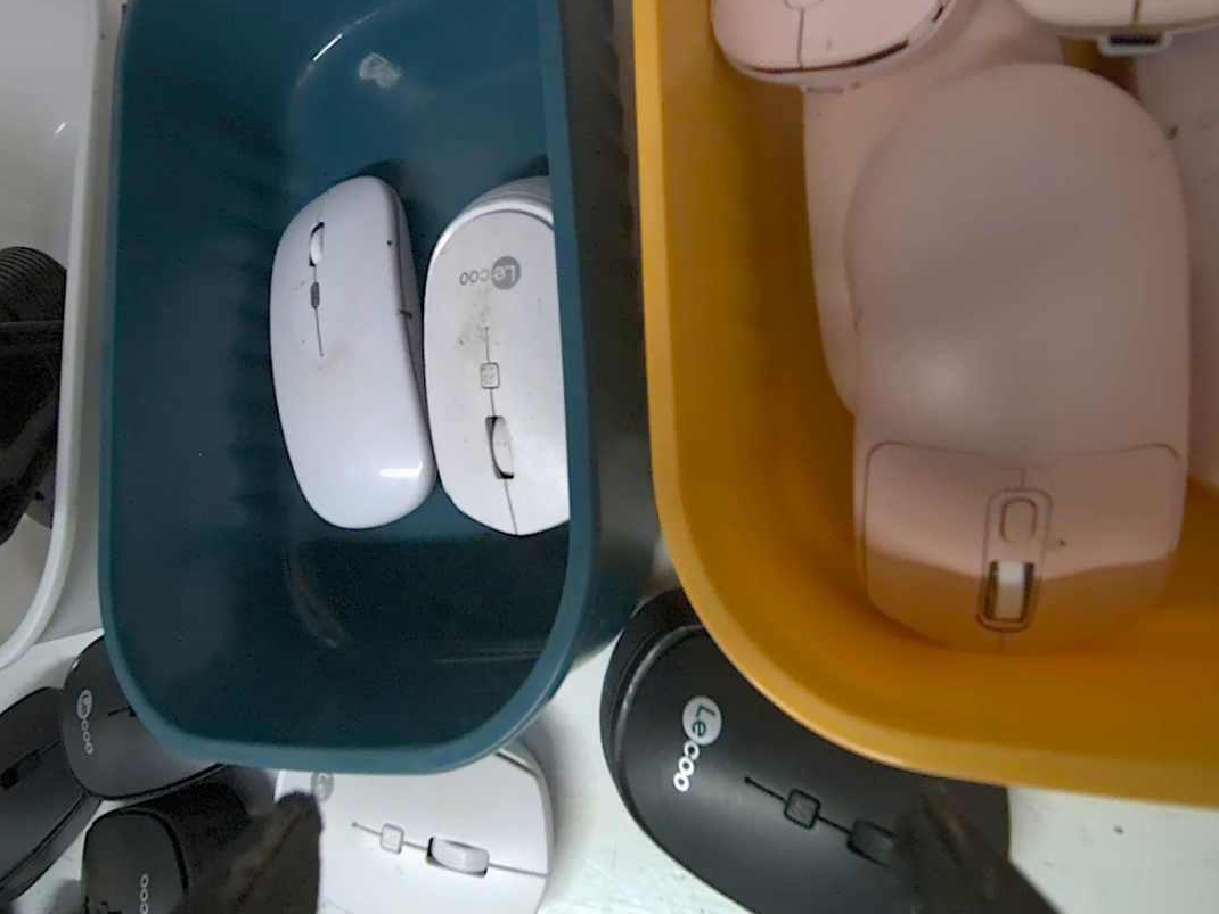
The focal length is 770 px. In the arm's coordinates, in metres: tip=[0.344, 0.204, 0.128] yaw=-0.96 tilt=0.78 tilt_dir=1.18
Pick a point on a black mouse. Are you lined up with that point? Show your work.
Black mouse: at (758, 799)
Where the gripper would land, going straight down: (799, 703)
Error right in the picture ≈ -0.010 m
Error up in the picture ≈ -0.020 m
Picture right, in the arm's axes = (cos(yaw), sin(yaw)) = (cos(-0.96), sin(-0.96)) = (0.574, -0.819)
Picture up, in the arm's axes = (-sin(yaw), cos(yaw)) = (0.819, 0.574)
Move = error right · picture right + error up · picture up = -0.010 · (0.574, -0.819) + (-0.020) · (0.819, 0.574) = (-0.022, -0.003) m
Goal = tip + move = (0.344, 0.204) + (-0.022, -0.003) = (0.322, 0.201) m
Length of the move = √((-0.022)² + (-0.003)²) = 0.022 m
Lined up (within 0.02 m)? 0.022 ≥ 0.02, so no
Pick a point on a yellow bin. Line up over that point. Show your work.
Yellow bin: at (1185, 725)
Where the gripper would land, going straight down: (799, 703)
Error right in the picture ≈ 0.067 m
Error up in the picture ≈ 0.007 m (measured parallel to the ground, though from here the point appears below the landing spot)
Picture right, in the arm's axes = (cos(yaw), sin(yaw)) = (cos(-0.96), sin(-0.96)) = (0.574, -0.819)
Picture up, in the arm's axes = (-sin(yaw), cos(yaw)) = (0.819, 0.574)
Move = error right · picture right + error up · picture up = 0.067 · (0.574, -0.819) + 0.007 · (0.819, 0.574) = (0.044, -0.051) m
Goal = tip + move = (0.344, 0.204) + (0.044, -0.051) = (0.388, 0.153) m
Length of the move = √(0.044² + (-0.051)²) = 0.067 m
Lined up before moving (within 0.02 m)? 0.067 ≥ 0.02, so no
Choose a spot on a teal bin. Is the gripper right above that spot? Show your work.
Teal bin: at (353, 702)
Where the gripper would land, going straight down: (799, 703)
Error right in the picture ≈ -0.120 m
Error up in the picture ≈ -0.009 m
Picture right, in the arm's axes = (cos(yaw), sin(yaw)) = (cos(-0.96), sin(-0.96)) = (0.574, -0.819)
Picture up, in the arm's axes = (-sin(yaw), cos(yaw)) = (0.819, 0.574)
Move = error right · picture right + error up · picture up = -0.120 · (0.574, -0.819) + (-0.009) · (0.819, 0.574) = (-0.076, 0.093) m
Goal = tip + move = (0.344, 0.204) + (-0.076, 0.093) = (0.268, 0.297) m
Length of the move = √((-0.076)² + 0.093²) = 0.120 m
Lined up (within 0.02 m)? 0.120 ≥ 0.02, so no
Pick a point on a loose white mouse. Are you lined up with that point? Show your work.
Loose white mouse: at (439, 845)
Where the gripper would land, going straight down: (799, 703)
Error right in the picture ≈ -0.101 m
Error up in the picture ≈ -0.044 m
Picture right, in the arm's axes = (cos(yaw), sin(yaw)) = (cos(-0.96), sin(-0.96)) = (0.574, -0.819)
Picture up, in the arm's axes = (-sin(yaw), cos(yaw)) = (0.819, 0.574)
Move = error right · picture right + error up · picture up = -0.101 · (0.574, -0.819) + (-0.044) · (0.819, 0.574) = (-0.094, 0.057) m
Goal = tip + move = (0.344, 0.204) + (-0.094, 0.057) = (0.250, 0.261) m
Length of the move = √((-0.094)² + 0.057²) = 0.110 m
Lined up (within 0.02 m)? 0.110 ≥ 0.02, so no
